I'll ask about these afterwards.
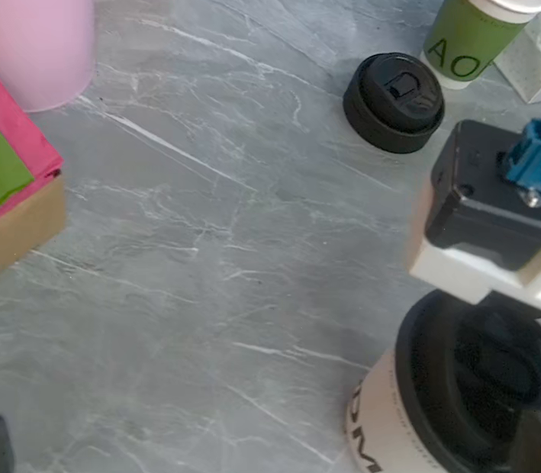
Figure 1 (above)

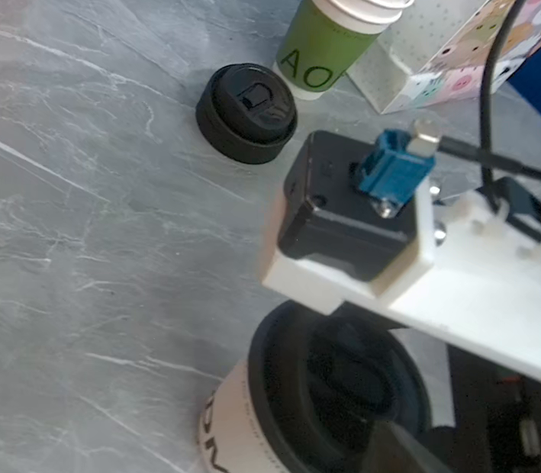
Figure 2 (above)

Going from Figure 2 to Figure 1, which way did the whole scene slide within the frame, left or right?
Right
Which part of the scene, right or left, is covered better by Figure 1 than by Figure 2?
Left
